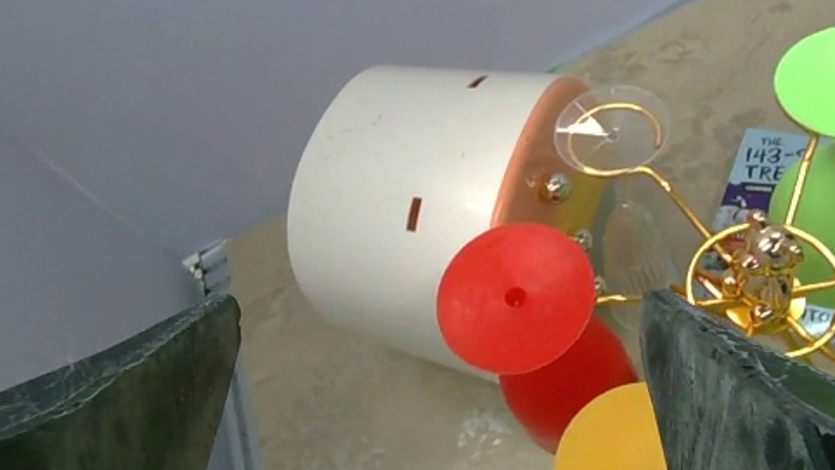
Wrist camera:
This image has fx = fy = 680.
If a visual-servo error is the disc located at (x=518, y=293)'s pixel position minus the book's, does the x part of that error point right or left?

left

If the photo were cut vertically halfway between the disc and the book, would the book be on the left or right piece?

right

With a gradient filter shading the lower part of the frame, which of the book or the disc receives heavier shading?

the disc

